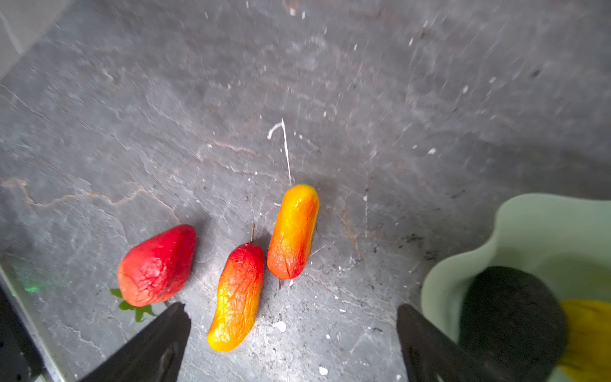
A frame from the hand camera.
Q: To reach the fruit bowl at (550,239), does the red strawberry at (155,265) need to go left or right, judging by the image?
A: right
Q: Is the width of the long red-and-yellow fruit at (296,222) under 70 mm? Yes or no?
A: yes
Q: In the photo, is the long red-and-yellow fruit at (296,222) right or left of the fruit bowl at (550,239)?
A: left
